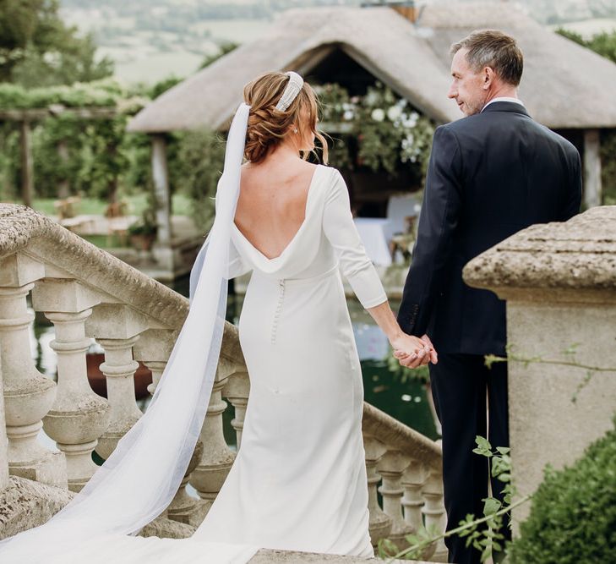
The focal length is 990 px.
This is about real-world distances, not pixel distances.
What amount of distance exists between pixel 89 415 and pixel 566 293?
1.51 m

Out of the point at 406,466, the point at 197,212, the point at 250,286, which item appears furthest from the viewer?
the point at 197,212

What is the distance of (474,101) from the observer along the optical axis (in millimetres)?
3266

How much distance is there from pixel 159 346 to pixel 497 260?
147 centimetres

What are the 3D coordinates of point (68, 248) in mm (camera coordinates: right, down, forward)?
(-633, -89, 2621)

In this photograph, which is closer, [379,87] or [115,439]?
[115,439]

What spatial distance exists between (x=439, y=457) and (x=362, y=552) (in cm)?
164

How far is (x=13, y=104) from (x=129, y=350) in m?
23.6

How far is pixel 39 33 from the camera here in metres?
44.3

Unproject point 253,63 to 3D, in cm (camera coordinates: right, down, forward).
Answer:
(-95, -377, 1717)

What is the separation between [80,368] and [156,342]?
291 mm

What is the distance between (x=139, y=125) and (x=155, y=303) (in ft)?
46.9

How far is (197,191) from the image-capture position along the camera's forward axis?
16.6 metres

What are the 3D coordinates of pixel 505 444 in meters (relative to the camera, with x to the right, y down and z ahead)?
(0.64, 0.53, 3.22)

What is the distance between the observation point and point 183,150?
16.5 metres

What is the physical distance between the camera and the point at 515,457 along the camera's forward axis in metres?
1.93

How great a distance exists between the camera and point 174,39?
59.1m

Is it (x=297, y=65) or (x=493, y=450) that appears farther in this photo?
(x=297, y=65)

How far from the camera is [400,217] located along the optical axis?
1581 cm

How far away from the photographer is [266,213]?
10.0 ft

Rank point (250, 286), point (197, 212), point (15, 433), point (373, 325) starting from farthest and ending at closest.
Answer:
1. point (197, 212)
2. point (373, 325)
3. point (250, 286)
4. point (15, 433)

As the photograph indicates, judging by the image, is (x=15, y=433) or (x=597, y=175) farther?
(x=597, y=175)

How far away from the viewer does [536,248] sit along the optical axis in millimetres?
1824
